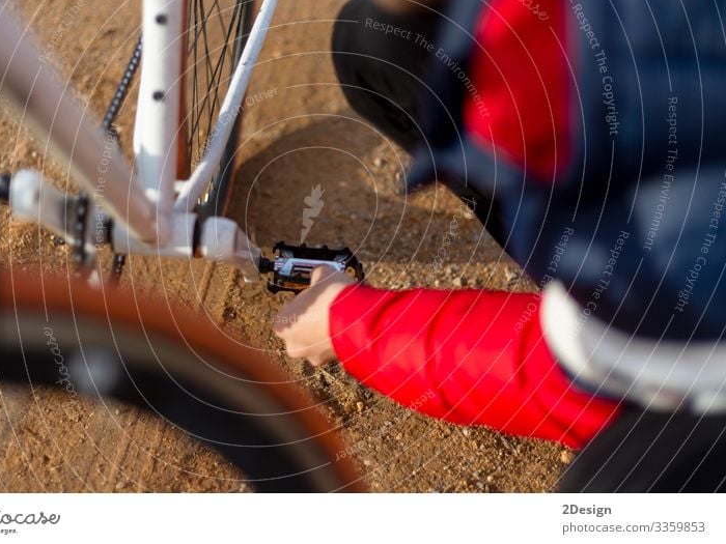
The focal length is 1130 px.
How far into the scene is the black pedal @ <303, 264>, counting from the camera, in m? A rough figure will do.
About 1.18 meters.
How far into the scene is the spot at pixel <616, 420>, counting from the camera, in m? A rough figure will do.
About 1.03 meters.
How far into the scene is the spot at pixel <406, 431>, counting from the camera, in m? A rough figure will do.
About 1.31 meters.
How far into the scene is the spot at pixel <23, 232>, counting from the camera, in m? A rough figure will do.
About 1.10 meters.
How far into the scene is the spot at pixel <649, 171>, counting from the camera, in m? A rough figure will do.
About 0.94 meters.
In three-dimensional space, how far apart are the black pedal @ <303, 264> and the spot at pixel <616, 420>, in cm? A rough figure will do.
35 centimeters or so.
